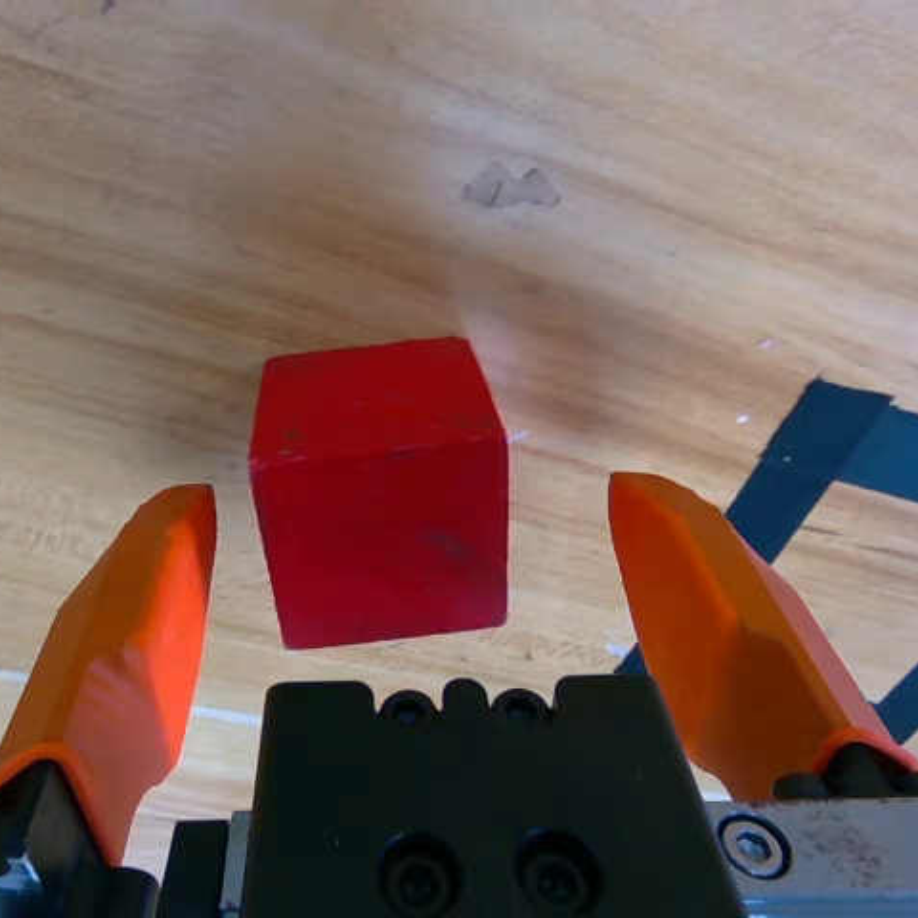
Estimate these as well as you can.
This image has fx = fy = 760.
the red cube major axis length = 5.4 centimeters.
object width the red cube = 3.8 centimeters.
